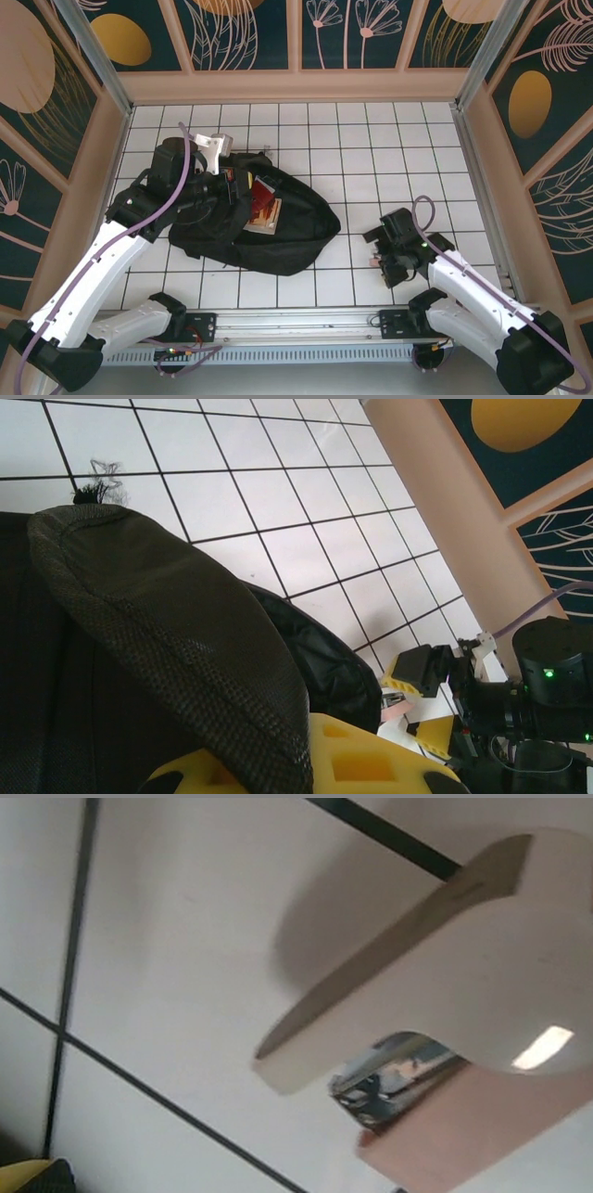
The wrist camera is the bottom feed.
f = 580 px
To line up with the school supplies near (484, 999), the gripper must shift right.
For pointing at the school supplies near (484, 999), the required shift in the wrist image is up.
